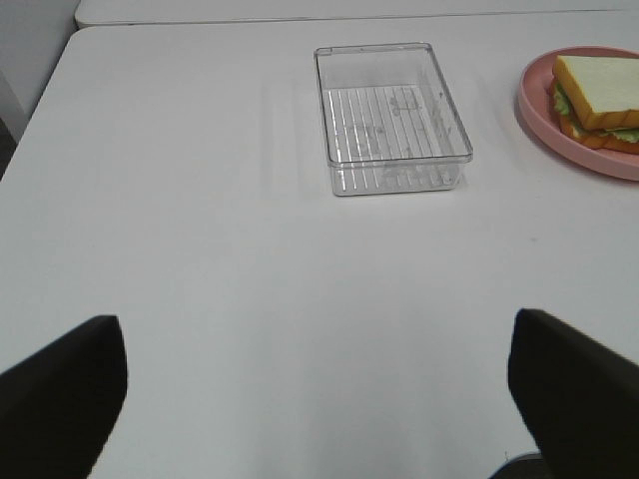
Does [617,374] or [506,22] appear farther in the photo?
[506,22]

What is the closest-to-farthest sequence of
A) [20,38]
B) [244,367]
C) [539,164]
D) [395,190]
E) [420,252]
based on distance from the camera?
[244,367], [420,252], [395,190], [539,164], [20,38]

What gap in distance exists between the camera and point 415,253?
1.428ft

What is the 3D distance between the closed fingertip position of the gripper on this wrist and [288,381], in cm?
25.7

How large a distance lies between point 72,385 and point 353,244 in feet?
1.165

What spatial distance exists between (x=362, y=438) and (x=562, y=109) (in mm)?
394

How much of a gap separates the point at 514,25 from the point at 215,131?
17.34 inches

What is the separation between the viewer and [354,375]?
1.192ft

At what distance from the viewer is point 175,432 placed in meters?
0.338

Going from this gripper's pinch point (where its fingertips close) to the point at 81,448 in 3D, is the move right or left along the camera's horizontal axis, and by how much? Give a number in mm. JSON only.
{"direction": "left", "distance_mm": 47}

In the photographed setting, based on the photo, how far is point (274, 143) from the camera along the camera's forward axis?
53.0cm

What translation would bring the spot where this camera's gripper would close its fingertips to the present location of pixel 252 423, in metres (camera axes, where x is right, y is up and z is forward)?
(-0.045, -0.111, 0.221)

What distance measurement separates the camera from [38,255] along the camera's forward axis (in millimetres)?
434

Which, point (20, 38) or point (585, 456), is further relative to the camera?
point (20, 38)

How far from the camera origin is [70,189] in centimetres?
48.5

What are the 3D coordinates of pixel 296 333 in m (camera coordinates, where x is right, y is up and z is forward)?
(-0.017, -0.091, 0.386)

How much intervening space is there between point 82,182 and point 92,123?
0.093 m

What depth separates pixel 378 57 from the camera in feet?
1.858

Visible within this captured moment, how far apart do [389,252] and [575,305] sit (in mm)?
154

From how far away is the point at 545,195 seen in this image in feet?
1.578

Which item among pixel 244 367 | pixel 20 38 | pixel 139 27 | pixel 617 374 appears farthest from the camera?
pixel 139 27

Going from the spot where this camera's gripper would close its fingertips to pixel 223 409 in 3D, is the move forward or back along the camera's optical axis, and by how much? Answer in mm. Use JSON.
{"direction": "forward", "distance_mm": 227}

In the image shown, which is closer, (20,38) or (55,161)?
(55,161)

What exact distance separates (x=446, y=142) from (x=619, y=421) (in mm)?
444

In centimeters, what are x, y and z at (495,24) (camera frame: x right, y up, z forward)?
(24.5, 26.5, 68.3)

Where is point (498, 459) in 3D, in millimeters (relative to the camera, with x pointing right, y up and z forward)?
(119, -159, 327)

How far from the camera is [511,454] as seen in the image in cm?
32.9
